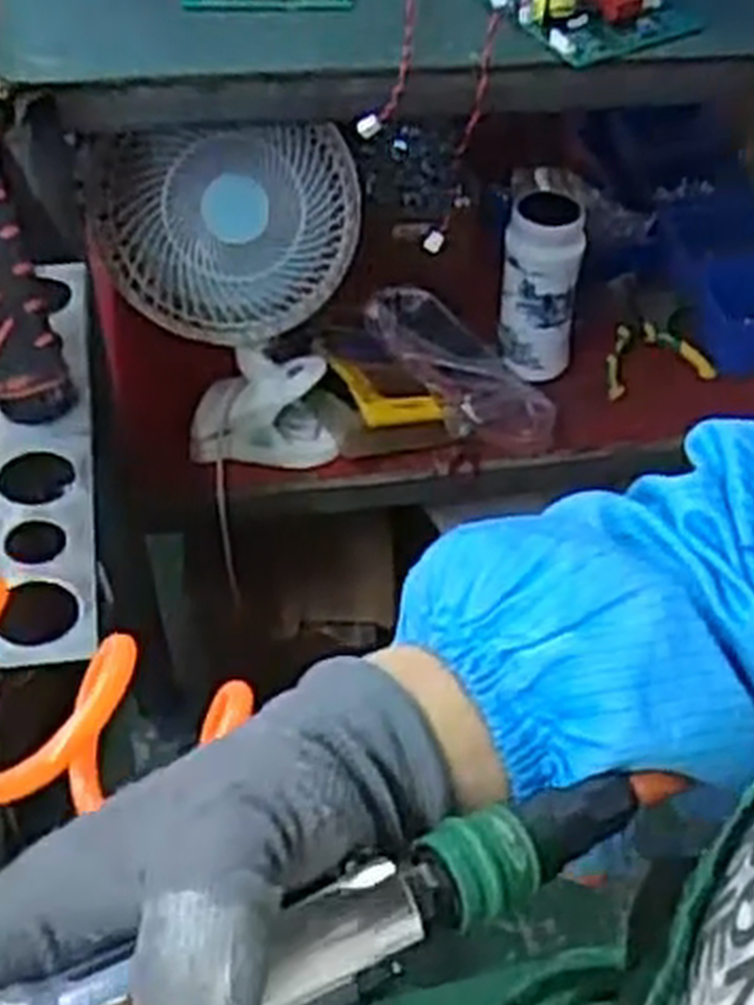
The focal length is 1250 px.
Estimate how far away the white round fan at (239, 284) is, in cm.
106.7
